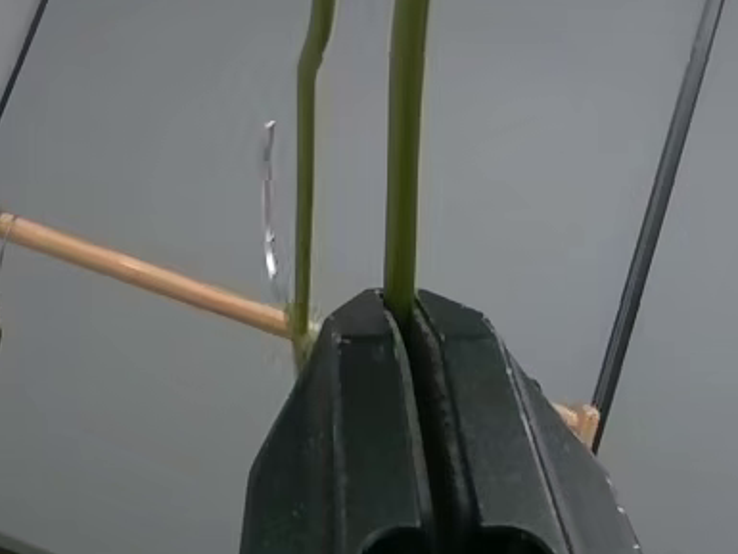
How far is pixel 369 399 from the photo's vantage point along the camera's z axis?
71mm

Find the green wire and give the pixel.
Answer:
(411,45)

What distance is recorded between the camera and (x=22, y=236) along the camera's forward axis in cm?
74.8

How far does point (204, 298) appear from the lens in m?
0.805

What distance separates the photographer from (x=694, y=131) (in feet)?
4.398

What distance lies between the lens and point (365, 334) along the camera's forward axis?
0.260 ft

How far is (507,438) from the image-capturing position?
0.226ft

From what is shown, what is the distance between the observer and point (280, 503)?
0.215ft
